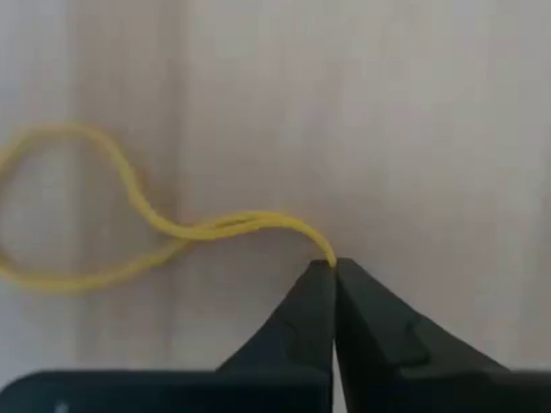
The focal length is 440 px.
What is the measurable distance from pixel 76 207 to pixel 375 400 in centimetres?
7.7

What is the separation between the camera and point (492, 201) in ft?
0.375

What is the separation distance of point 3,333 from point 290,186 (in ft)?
0.252

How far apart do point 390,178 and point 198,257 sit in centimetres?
5.1

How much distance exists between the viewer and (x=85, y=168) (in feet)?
0.332

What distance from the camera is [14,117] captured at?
3.86 inches

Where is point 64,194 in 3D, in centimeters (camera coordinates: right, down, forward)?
(-4.8, -0.3, 10.1)

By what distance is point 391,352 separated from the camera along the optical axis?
0.063 meters

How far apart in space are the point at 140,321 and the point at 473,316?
87 millimetres

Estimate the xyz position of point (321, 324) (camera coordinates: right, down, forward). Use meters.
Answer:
(0.008, 0.020, 0.073)

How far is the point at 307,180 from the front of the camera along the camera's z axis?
0.353 ft

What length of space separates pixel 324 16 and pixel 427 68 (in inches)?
1.11

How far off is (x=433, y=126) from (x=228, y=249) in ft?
0.195

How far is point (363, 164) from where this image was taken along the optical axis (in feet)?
0.357

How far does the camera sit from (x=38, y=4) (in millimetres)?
96

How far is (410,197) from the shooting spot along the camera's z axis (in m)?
0.111

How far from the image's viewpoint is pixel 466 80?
109 mm

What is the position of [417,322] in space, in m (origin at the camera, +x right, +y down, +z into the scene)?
(0.024, 0.020, 0.073)
